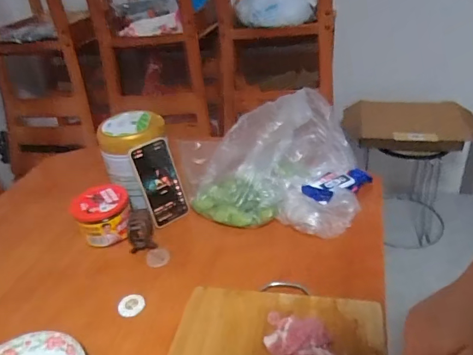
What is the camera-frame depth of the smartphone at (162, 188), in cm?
77.7
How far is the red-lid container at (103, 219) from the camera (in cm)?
77.9
